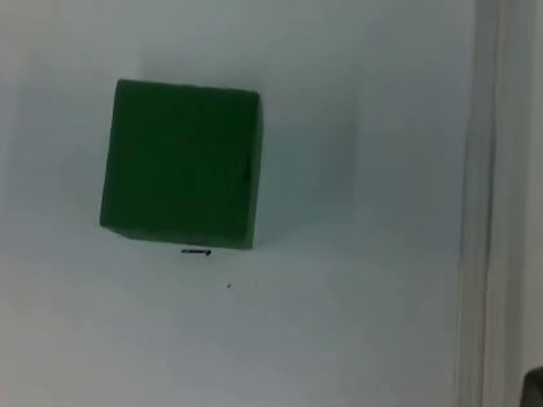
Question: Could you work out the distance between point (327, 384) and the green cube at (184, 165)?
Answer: It's about 10 cm.

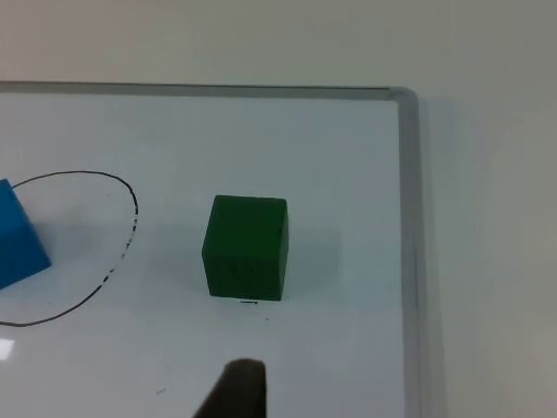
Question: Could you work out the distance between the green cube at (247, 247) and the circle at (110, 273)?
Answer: It's about 12 cm.

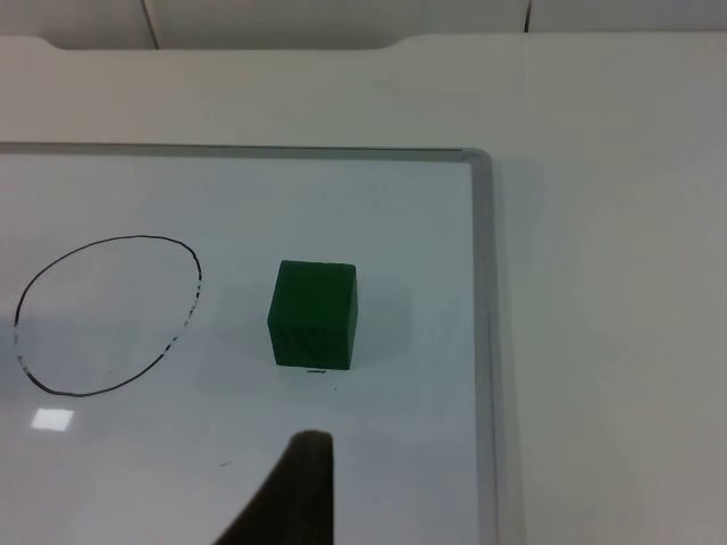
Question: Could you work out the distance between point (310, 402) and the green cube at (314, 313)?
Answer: It's about 6 cm.

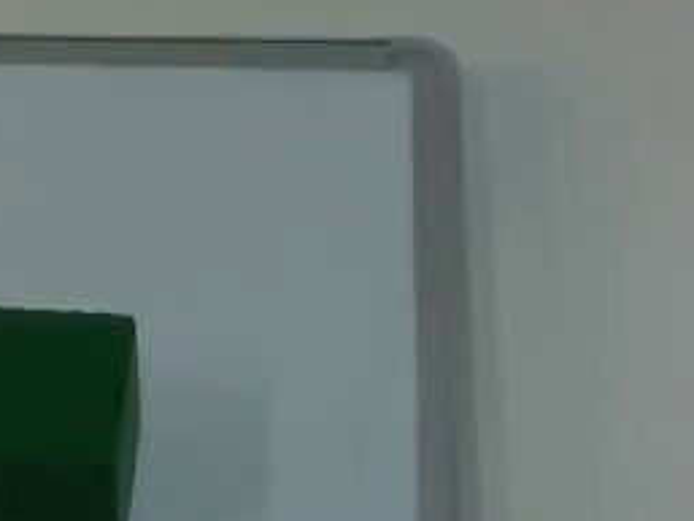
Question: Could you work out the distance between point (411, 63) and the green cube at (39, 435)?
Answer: It's about 24 cm.

